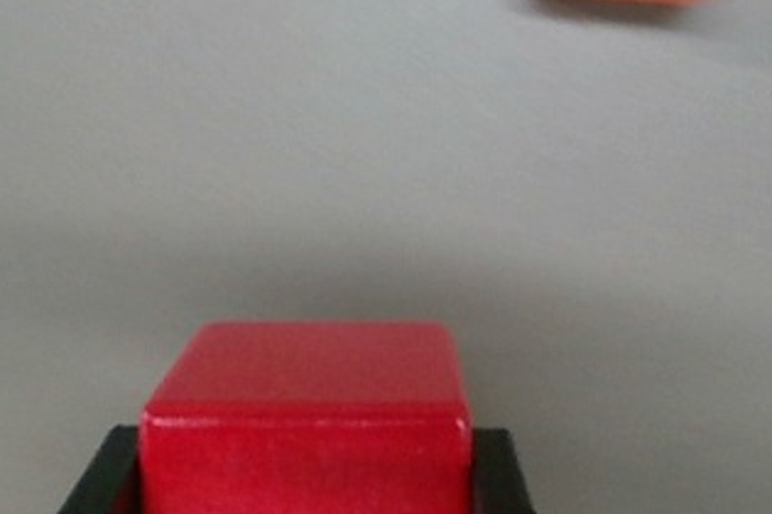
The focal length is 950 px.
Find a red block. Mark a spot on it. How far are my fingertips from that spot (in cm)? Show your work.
Where the fingertips would meet: pixel (308, 479), depth ≈ 16.4 cm
Red block: pixel (302, 441), depth ≈ 13.5 cm
Forward = object depth − fingertip depth = 13.5 − 16.4 = -2.9 cm
Right of the fingertips ≈ 0.1 cm
Down from the fingertips ≈ -1.6 cm
Straight-line distance = √(forward² + right² + down²) = √((-2.9)² + 0.1² + (-1.6)²) = 3.3 cm
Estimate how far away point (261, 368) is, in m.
0.15
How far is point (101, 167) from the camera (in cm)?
29.5
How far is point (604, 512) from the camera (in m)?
0.28
